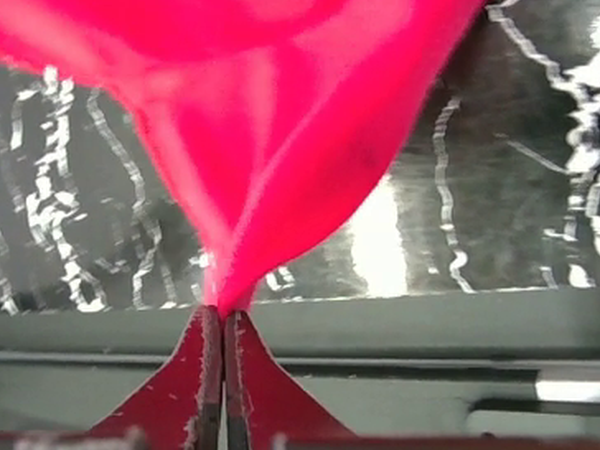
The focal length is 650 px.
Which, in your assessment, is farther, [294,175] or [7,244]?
[7,244]

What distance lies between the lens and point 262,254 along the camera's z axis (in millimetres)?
156

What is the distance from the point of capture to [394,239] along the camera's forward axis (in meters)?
0.316

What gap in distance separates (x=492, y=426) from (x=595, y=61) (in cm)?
16.4

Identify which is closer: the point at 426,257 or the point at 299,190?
the point at 299,190

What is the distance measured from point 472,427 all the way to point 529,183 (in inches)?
4.70

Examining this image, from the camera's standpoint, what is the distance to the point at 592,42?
25.8 cm

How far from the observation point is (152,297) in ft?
1.300

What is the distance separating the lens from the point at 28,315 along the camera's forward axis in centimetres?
45.9

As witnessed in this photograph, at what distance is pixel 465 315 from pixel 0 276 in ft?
1.097

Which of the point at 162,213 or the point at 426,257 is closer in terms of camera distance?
the point at 426,257

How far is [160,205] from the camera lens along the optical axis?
37.4 centimetres

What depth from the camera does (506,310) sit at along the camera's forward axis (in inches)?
12.03

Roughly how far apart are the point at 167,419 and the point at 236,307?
0.205 feet

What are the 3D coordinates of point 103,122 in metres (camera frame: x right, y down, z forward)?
(-0.118, -0.061, 0.377)

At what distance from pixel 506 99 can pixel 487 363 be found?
0.125 metres

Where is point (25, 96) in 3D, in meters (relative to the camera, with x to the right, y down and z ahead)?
(-0.176, -0.083, 0.399)

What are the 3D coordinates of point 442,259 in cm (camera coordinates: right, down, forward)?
(6.5, 1.6, 30.8)

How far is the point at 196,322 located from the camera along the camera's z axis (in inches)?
5.28

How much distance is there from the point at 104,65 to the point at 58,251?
17.3cm

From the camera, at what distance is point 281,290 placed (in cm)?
35.2

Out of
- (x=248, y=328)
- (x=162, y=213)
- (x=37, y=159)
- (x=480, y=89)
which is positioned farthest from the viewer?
(x=37, y=159)

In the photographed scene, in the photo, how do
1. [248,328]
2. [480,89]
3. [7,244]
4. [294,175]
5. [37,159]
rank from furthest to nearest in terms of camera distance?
[7,244]
[37,159]
[480,89]
[294,175]
[248,328]
